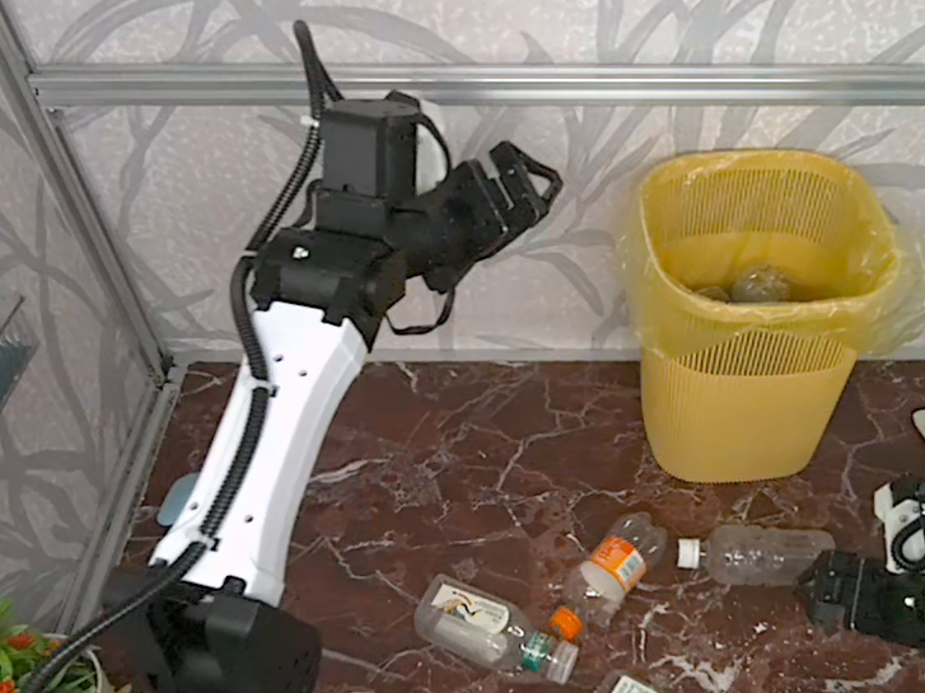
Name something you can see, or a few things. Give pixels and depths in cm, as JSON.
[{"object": "yellow ribbed plastic bin", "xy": [761, 274], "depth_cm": 107.8}]
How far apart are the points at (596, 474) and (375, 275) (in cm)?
57.6
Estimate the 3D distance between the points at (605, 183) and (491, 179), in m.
0.40
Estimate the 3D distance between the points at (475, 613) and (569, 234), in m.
0.49
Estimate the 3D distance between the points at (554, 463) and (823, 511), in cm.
32.3
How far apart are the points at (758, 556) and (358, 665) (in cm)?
43.9
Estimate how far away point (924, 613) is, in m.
0.76
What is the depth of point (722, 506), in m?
1.09
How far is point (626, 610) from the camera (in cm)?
100.2
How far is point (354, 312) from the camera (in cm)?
59.0
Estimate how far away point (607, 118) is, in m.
1.03
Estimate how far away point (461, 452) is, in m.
1.15
